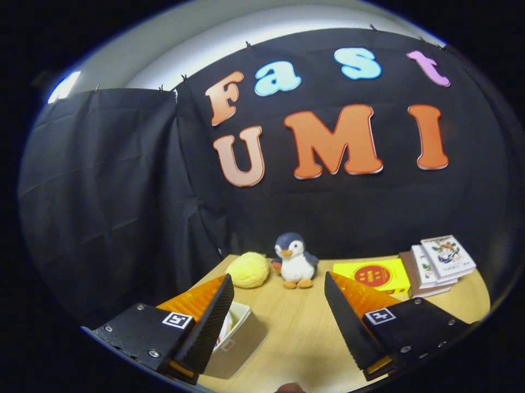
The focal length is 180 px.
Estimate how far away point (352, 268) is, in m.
0.560
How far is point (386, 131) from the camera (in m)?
0.556
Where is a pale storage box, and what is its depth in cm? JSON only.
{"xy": [238, 333], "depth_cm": 26.6}
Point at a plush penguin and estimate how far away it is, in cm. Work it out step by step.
Location: (295, 259)
Edge pixels: (280, 263), (315, 256)
Size in the image = √((315 - 280)² + (263 - 256)²) = 36 px
Physical size ≈ 12.6 cm
Depth = focal length × physical size / size in the image = 180 × 12.6 / 36 = 63.0 cm
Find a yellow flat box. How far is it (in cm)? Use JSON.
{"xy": [374, 275], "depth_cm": 48.7}
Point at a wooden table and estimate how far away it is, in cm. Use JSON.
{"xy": [298, 333], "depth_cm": 36.3}
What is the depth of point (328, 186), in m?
0.745
